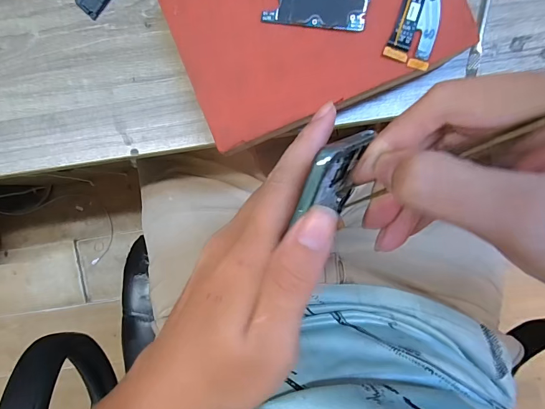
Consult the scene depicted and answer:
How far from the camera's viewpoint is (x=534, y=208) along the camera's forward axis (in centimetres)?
12.9

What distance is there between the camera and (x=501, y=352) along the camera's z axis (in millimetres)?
410

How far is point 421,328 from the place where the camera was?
377mm

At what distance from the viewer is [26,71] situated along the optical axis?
0.826 ft

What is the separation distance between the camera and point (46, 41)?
251 millimetres

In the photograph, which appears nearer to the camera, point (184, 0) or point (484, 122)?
point (484, 122)

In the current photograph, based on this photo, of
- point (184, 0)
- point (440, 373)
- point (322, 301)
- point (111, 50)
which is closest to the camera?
point (184, 0)

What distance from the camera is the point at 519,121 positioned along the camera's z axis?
13.9cm

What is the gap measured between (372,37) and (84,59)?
0.195 m

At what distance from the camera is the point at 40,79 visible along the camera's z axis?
0.252 metres

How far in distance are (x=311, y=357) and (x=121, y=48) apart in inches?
11.36

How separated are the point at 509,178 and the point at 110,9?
26.3cm

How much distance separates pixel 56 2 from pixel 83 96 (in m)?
0.068

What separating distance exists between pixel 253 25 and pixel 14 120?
0.189m

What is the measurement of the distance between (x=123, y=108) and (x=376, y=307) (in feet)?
0.976

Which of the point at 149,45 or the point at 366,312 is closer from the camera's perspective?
the point at 149,45

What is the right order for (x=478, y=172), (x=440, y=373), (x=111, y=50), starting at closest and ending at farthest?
(x=478, y=172) → (x=111, y=50) → (x=440, y=373)

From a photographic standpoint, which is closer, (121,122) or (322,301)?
(121,122)

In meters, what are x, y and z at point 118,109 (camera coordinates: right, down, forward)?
(-0.114, -0.069, 0.255)

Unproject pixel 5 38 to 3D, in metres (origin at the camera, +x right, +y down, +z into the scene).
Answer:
(-0.196, -0.122, 0.248)

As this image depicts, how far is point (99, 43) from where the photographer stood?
253mm

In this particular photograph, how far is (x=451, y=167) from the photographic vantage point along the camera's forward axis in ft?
0.474

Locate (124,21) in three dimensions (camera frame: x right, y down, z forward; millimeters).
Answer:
(-107, -131, 253)
